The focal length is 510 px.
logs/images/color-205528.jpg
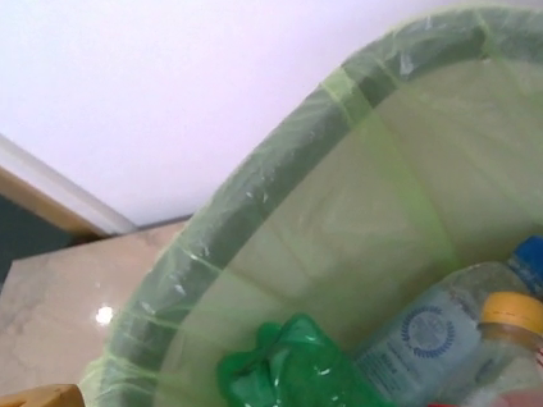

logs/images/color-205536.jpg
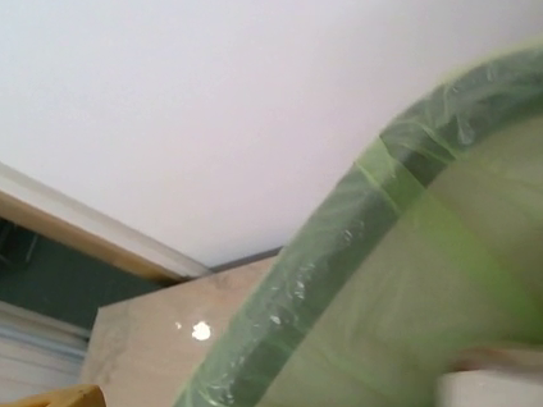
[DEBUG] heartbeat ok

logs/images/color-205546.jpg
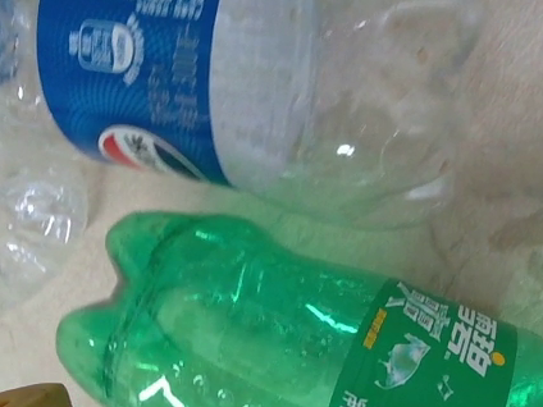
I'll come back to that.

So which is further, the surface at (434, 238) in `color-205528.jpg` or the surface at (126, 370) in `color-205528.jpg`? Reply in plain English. The surface at (434, 238) in `color-205528.jpg` is the more distant one.
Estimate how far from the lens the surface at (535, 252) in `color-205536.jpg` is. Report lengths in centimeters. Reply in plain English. The depth is 19.6 centimetres.
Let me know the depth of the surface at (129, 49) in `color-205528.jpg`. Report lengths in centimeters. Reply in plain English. Approximately 50.6 centimetres.
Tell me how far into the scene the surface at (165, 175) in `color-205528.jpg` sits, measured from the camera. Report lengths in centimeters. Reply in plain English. Its depth is about 68.9 centimetres.
